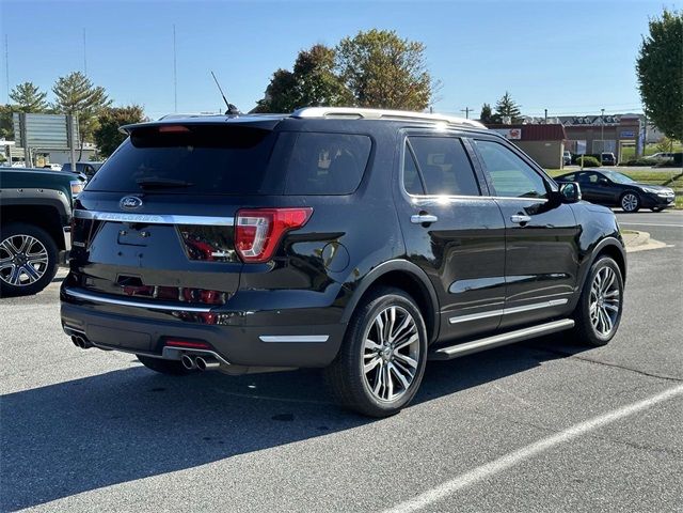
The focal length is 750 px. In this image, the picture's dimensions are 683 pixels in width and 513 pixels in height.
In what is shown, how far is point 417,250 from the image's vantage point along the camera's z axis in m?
4.91

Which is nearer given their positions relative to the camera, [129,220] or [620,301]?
[129,220]

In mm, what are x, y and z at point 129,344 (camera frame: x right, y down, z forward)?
(-1243, 517, 4414)

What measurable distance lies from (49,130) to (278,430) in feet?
93.8

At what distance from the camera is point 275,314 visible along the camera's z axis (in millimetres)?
4223

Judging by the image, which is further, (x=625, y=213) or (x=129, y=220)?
(x=625, y=213)

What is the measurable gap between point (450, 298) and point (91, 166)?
28.9 meters

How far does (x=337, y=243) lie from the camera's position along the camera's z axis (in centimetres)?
443

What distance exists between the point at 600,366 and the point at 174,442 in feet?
11.9

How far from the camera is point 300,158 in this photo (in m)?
4.47

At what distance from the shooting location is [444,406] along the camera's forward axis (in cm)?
509

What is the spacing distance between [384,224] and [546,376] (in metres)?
2.10

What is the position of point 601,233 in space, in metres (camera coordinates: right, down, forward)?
(2.33, -0.21, 6.75)

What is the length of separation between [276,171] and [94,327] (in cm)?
147

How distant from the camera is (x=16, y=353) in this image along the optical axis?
20.8 feet

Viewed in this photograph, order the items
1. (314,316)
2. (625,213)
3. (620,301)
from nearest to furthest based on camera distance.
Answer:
1. (314,316)
2. (620,301)
3. (625,213)

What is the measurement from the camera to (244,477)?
12.7 ft

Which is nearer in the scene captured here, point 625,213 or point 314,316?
point 314,316

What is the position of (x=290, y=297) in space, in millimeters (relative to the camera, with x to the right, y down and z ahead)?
(-287, 233, 4262)

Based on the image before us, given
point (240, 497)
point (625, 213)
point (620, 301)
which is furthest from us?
point (625, 213)

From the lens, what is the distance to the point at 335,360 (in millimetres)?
4566

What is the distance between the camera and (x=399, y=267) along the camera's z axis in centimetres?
475

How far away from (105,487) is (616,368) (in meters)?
4.18
